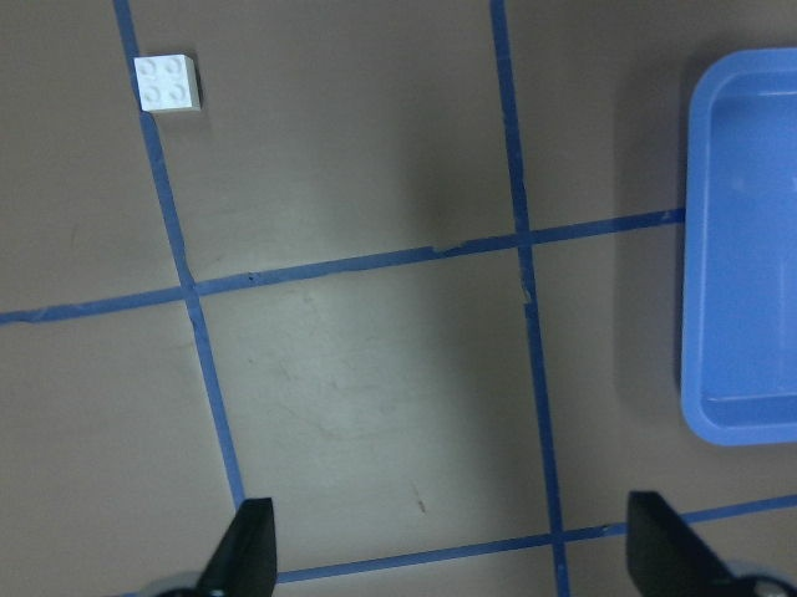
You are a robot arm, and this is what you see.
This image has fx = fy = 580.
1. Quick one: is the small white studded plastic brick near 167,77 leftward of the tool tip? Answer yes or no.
yes
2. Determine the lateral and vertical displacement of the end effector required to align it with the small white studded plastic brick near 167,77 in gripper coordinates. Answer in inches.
6.4 to the left, then 6.9 up
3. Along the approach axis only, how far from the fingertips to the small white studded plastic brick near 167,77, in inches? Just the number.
9.0
